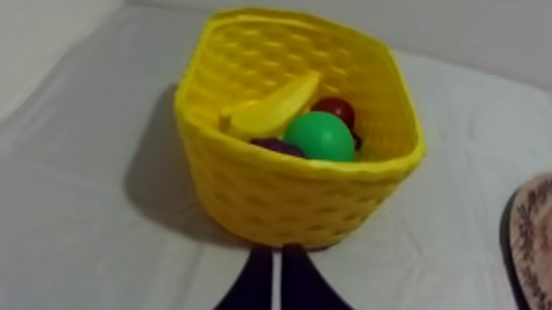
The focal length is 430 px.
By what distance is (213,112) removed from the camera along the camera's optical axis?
40.5 cm

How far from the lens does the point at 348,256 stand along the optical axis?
0.329m

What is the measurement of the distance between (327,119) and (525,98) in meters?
0.351

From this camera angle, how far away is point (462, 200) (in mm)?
380

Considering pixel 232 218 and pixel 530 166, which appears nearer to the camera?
pixel 232 218

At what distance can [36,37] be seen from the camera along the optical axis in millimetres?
466

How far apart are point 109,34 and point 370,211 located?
47.1 centimetres

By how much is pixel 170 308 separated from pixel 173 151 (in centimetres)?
16.8

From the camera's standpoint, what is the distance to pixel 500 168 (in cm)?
41.7

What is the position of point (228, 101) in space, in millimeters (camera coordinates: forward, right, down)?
(432, -48, -55)

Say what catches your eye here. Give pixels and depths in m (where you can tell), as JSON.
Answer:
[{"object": "green fruit", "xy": [318, 137], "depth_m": 0.359}, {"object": "banana", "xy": [276, 111], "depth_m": 0.410}, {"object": "small red fruit", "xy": [336, 108]}, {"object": "yellow basket", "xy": [296, 197], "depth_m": 0.284}]

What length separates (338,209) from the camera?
0.293 metres

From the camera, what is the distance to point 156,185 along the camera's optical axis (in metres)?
0.372

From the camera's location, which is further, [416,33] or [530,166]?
[416,33]

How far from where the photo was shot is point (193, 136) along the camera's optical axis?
285 millimetres

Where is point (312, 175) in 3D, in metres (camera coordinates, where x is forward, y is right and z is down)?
(0.265, 0.023, 0.013)

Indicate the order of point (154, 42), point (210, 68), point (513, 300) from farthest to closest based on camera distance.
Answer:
point (154, 42) → point (210, 68) → point (513, 300)

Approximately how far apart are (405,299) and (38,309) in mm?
277
